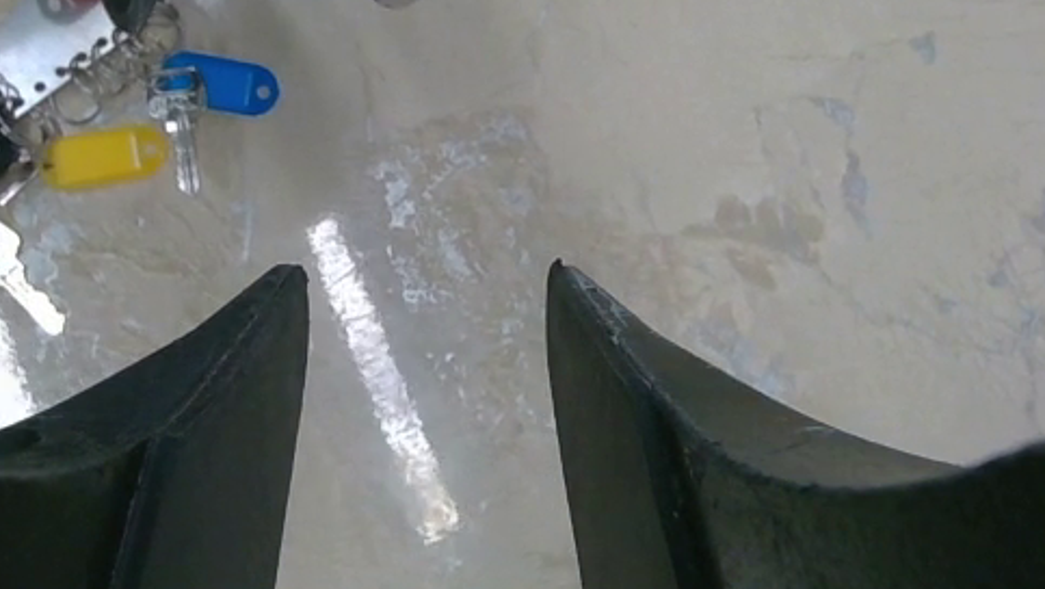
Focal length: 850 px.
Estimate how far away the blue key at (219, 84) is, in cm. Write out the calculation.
Physical size ≈ 4.9 cm
Edge pixels: (159, 72), (278, 96)
Apparent size = √((278 − 159)² + (96 − 72)²) = 121 px
Distance from the camera = focal length × physical size ÷ apparent size = 850 × 4.9 ÷ 121 = 34.4 cm
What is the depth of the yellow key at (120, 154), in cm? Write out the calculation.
Physical size ≈ 4.9 cm
Edge pixels: (41, 168), (167, 147)
Apparent size = √((167 − 41)² + (168 − 147)²) = 128 px
Distance from the camera = focal length × physical size ÷ apparent size = 850 × 4.9 ÷ 128 = 32.5 cm
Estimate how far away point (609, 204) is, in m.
0.389
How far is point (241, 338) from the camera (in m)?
0.106
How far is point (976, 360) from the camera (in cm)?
41.8
